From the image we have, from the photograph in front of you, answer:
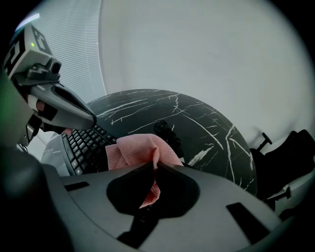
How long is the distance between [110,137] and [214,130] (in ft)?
0.984

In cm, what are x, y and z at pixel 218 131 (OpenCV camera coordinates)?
(20.5, 2.0, 20.7)

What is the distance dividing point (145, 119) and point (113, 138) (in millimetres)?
118

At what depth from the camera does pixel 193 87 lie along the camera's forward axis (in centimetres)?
61.6

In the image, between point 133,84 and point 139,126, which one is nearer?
point 139,126

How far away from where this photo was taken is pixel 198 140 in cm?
17.9

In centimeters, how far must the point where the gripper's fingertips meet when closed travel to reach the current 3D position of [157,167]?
1.3

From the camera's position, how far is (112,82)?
3.010 ft

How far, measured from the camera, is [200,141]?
0.178 metres

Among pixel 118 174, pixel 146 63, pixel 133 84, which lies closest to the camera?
pixel 118 174

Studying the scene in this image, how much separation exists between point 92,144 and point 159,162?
0.147 m

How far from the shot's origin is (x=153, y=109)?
288mm

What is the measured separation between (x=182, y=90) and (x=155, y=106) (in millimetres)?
538

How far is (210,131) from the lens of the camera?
0.681ft

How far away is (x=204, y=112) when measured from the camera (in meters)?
0.292

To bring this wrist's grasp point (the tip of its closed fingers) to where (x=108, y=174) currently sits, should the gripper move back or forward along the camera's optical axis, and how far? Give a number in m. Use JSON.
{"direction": "back", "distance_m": 0.047}

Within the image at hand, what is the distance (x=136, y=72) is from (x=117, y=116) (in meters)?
0.884

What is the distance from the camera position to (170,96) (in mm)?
417

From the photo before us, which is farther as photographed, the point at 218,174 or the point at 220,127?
the point at 220,127

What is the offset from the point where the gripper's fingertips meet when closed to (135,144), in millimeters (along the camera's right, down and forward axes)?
(-30, -21, 16)

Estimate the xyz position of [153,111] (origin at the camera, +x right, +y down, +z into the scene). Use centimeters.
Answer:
(-1.2, -5.6, 27.9)

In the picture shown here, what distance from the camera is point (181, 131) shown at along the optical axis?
204 mm

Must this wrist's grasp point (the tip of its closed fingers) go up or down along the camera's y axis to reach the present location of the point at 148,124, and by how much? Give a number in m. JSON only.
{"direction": "up", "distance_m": 0.055}

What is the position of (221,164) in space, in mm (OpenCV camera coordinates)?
(148, 89, 127)

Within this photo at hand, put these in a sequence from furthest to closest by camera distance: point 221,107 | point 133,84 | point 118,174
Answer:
1. point 133,84
2. point 221,107
3. point 118,174

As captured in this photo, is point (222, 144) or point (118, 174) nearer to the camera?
point (118, 174)

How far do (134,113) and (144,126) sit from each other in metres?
0.082
